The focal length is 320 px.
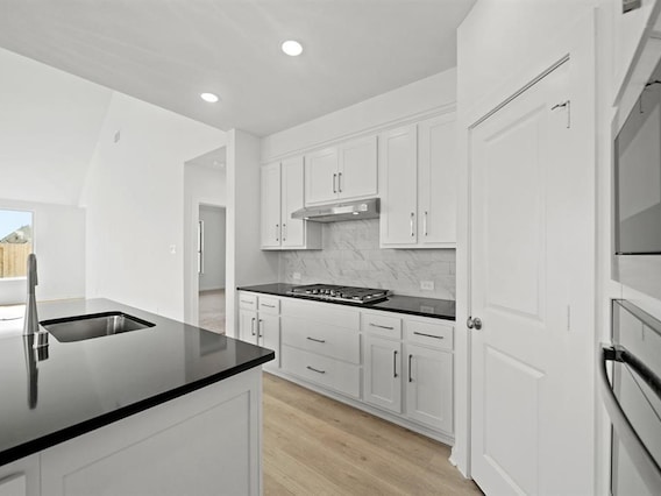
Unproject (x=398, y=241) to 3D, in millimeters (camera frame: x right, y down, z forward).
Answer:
(587, -54, 2745)

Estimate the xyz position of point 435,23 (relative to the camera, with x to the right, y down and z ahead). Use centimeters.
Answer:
(65, -139, 198)

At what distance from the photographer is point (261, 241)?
3.93 m

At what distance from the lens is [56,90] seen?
598 cm

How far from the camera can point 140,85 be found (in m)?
2.74

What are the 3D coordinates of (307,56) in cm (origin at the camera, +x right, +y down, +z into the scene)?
(-16, -140, 236)

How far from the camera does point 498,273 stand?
1563 millimetres

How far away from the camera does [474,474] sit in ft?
5.81

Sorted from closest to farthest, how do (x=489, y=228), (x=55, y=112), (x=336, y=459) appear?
(x=489, y=228)
(x=336, y=459)
(x=55, y=112)

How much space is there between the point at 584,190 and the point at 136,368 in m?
1.64

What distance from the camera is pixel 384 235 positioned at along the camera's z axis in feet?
9.33

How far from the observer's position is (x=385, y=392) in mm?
2448

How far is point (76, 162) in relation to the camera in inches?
300

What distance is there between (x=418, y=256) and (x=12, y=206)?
9555mm

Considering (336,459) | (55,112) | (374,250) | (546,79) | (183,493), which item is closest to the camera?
(183,493)

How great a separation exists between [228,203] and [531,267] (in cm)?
319

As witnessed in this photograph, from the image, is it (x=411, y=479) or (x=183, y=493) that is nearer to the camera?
(x=183, y=493)

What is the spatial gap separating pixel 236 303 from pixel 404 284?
190cm

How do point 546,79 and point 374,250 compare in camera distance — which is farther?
point 374,250

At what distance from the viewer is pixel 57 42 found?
2.17 meters

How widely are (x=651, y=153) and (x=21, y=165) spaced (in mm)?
9714

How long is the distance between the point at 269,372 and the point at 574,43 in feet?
11.2

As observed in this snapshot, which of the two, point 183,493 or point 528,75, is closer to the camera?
point 183,493
